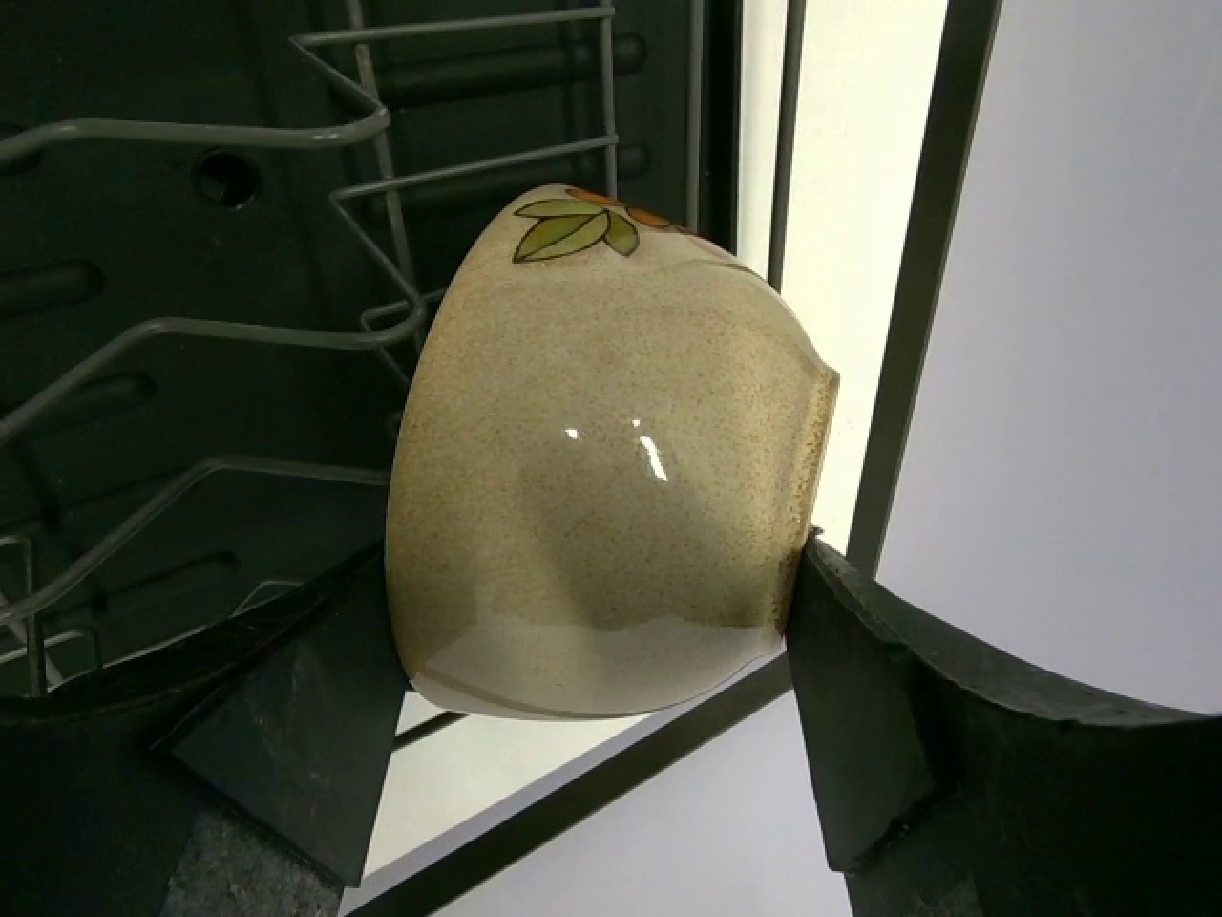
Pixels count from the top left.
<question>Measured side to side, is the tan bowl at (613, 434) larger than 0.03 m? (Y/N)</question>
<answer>Y</answer>
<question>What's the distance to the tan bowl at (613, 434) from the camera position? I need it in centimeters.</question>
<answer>11.5</answer>
